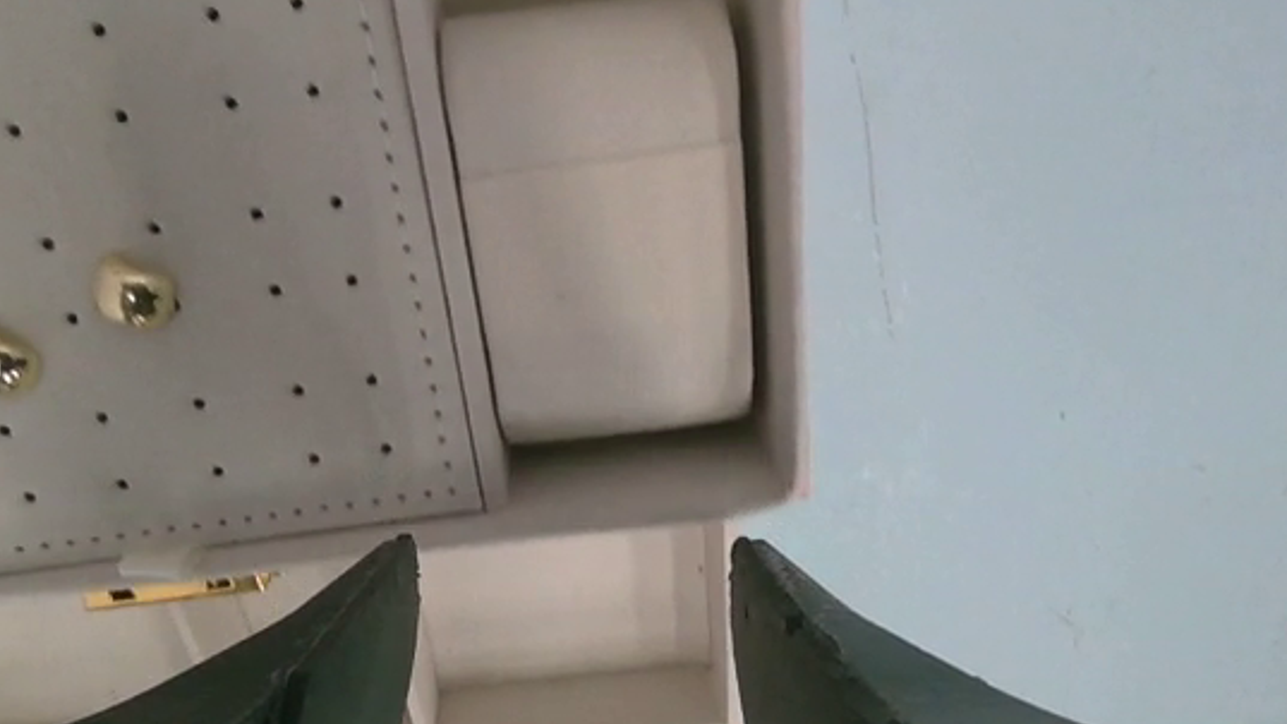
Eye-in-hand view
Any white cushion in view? yes
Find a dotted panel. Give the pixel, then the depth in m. (168,113), 0.138 meters
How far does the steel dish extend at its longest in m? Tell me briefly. I'd need a view that shows the steel dish, and this one doesn't.
